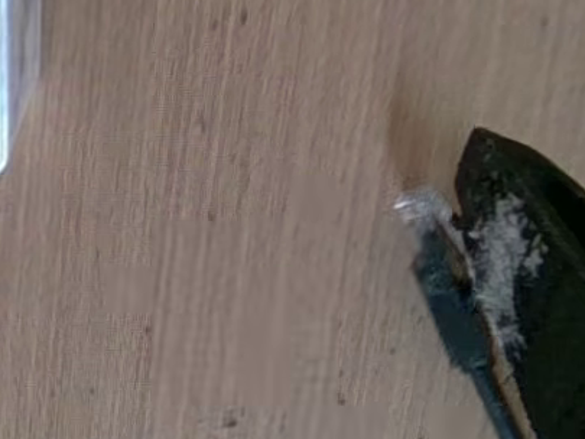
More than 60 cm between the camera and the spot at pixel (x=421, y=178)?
no
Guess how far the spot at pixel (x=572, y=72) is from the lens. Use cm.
about 24.4 cm
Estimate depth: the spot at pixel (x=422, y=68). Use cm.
about 24.0 cm
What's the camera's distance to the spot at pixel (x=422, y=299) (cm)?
about 25.1 cm
